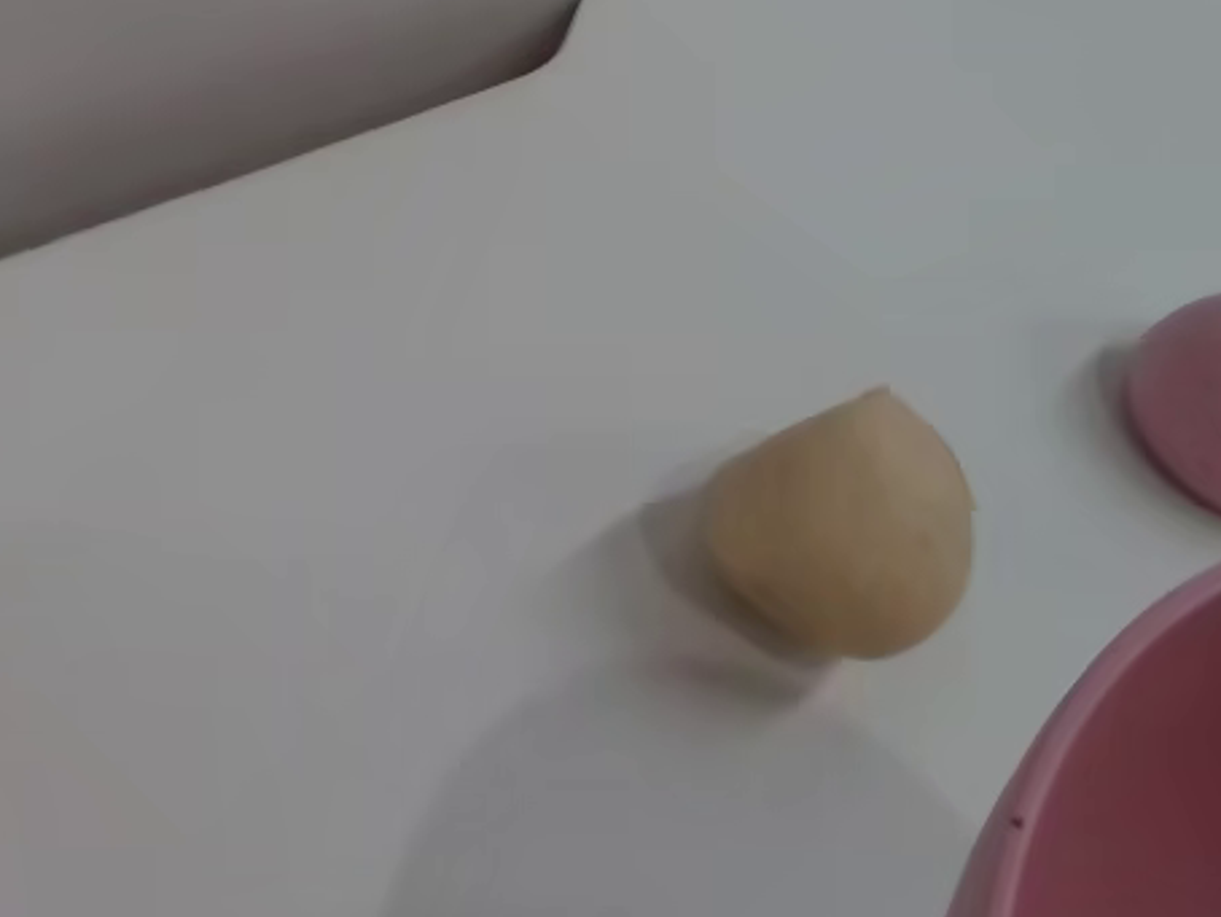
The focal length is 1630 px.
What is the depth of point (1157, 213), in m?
0.524
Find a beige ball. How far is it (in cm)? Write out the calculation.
Pixel: (843, 517)
Edge pixels: (738, 593), (964, 480)
Span in pixels = √((964 − 738)² + (593 − 480)²) = 253 px
Real span ≈ 5.3 cm
Distance from the camera = focal length × real span ÷ span in pixels = 1630 × 5.3 ÷ 253 = 34.1 cm
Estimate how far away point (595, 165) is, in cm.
44.5
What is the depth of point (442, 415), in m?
0.370
